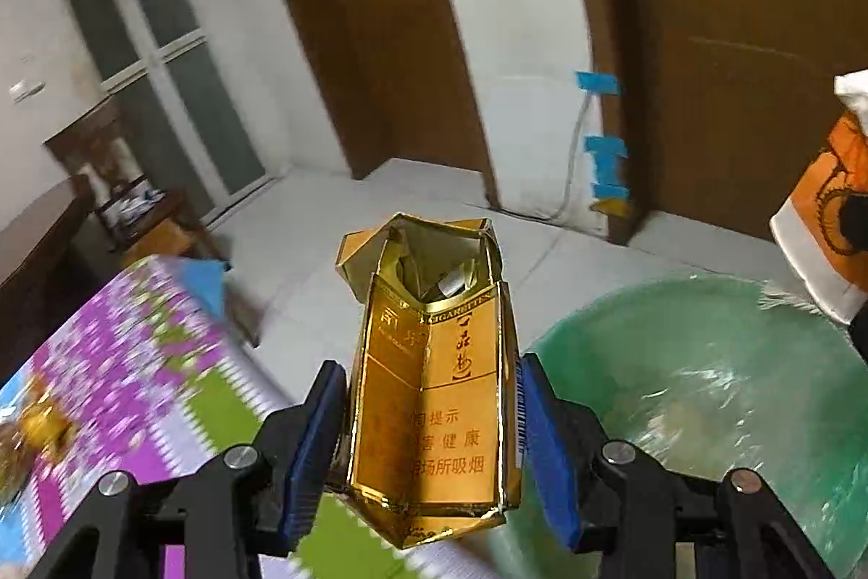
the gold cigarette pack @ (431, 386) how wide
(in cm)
4.1
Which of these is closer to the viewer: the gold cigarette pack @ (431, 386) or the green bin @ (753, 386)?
gold cigarette pack
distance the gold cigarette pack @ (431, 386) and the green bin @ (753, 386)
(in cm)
29.8
